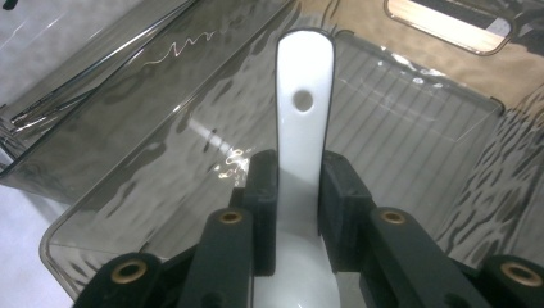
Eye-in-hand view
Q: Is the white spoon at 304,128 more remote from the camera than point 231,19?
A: no
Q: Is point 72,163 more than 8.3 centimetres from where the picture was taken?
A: yes
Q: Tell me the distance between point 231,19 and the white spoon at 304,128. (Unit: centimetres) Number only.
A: 15.5
